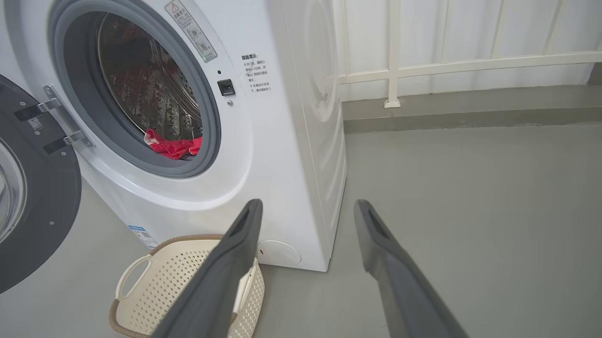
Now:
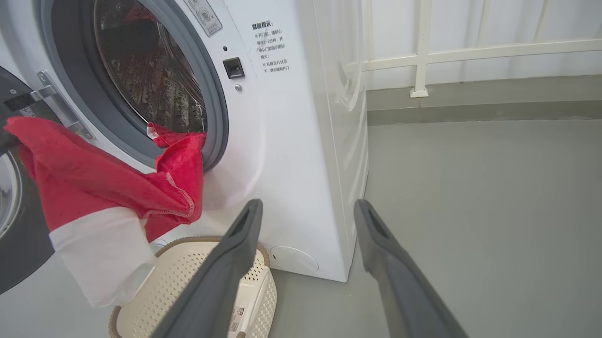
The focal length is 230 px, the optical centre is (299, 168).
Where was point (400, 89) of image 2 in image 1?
[376, 100]
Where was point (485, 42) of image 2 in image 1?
[448, 58]
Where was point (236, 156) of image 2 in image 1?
[226, 161]
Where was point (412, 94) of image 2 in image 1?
[386, 104]
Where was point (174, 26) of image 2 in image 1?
[176, 53]
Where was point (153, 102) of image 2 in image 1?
[146, 113]
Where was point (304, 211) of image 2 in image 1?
[286, 207]
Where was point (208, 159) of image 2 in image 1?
[201, 163]
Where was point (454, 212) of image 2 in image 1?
[420, 209]
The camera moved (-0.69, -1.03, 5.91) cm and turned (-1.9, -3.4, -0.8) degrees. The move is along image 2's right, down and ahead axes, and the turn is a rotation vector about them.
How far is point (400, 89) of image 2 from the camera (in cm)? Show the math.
Same point in image 1: (376, 100)
Lens distortion: small
Corrected for the turn = (376, 100) rotated by (1.9, 3.4, 0.8) degrees = (393, 91)
Disparity in x = 393 - 400 = -7 px, too small to triangulate
Depth ≈ 97.0 cm
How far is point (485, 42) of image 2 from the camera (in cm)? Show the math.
Same point in image 1: (448, 58)
Lens distortion: too large to triangulate
Depth ≈ 77.8 cm
